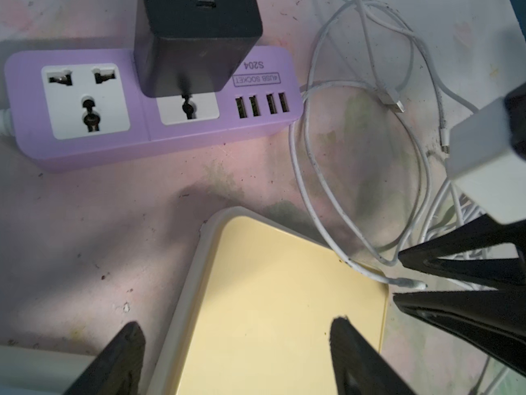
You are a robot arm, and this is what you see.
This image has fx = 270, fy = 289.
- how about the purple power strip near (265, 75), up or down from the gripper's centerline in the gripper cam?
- Up
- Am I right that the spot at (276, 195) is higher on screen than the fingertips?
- Yes
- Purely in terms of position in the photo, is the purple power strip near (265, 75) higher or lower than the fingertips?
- Higher
